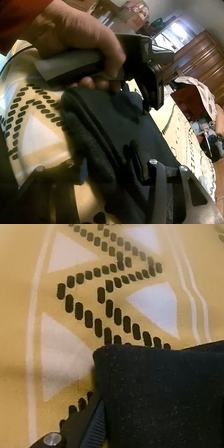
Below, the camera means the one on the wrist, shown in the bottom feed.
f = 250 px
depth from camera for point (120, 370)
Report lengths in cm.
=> 10.1
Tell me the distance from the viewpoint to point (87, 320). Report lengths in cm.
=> 12.0
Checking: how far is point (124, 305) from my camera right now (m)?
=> 0.132
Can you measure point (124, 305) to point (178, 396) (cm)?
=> 5.7
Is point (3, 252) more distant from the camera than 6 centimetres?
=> yep
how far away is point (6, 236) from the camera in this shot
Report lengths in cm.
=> 13.2
